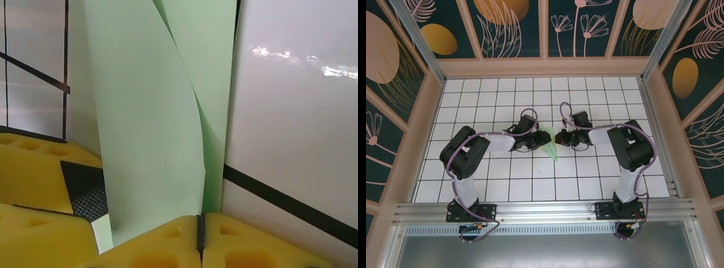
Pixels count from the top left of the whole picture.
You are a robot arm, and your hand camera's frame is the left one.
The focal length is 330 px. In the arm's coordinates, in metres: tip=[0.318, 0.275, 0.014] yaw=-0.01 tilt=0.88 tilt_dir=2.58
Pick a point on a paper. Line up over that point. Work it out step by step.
Paper: pixel (145, 117)
Spot straight below the gripper: (212, 229)
Error right in the picture ~ -0.021 m
Error up in the picture ~ 0.033 m
Picture right, in the arm's axes = (cos(yaw), sin(yaw)) = (cos(-0.01), sin(-0.01)) = (1.000, -0.010)
Picture up, in the arm's axes = (-sin(yaw), cos(yaw)) = (0.010, 1.000)
Move = error right * picture right + error up * picture up = -0.021 * (1.000, -0.010) + 0.033 * (0.010, 1.000) = (-0.021, 0.033) m
Target = tip + move = (0.318, 0.275) + (-0.021, 0.033) = (0.297, 0.308) m
Length of the move = sqrt((-0.021)**2 + 0.033**2) = 0.039 m
Lined up before the move (within 0.02 m)? 0.039 >= 0.02, so no
